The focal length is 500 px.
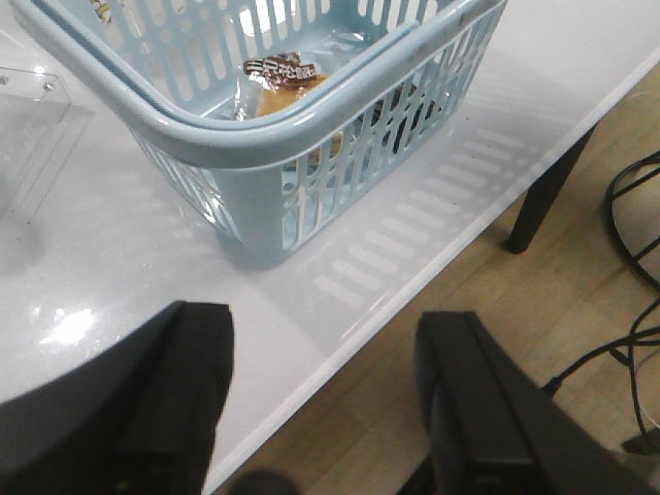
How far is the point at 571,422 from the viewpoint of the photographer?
0.078 metres

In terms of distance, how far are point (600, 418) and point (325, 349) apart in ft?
3.197

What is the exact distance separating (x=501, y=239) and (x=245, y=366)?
1.085m

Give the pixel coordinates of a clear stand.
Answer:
[31, 113]

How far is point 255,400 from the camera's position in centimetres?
34.4

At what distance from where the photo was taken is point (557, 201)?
1.379m

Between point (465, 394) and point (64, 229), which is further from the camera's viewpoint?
point (64, 229)

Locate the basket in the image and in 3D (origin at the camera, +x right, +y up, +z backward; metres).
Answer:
(309, 124), at (-0.010, 0.046, -0.233)

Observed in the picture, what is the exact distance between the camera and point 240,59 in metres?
0.469

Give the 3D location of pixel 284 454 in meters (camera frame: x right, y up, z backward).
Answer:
(-0.095, -0.464, -1.029)

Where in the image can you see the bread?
(281, 91)

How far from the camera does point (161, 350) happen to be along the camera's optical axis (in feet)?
0.312

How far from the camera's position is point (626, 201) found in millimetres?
1382

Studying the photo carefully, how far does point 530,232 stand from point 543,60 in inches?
29.85

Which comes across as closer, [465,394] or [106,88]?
[465,394]

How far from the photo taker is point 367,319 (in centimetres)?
37.5

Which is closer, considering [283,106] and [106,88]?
[106,88]

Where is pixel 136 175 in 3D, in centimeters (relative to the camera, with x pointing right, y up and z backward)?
(-16.9, 4.3, -44.3)

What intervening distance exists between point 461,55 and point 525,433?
1.125 ft

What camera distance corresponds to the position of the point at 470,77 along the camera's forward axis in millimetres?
436
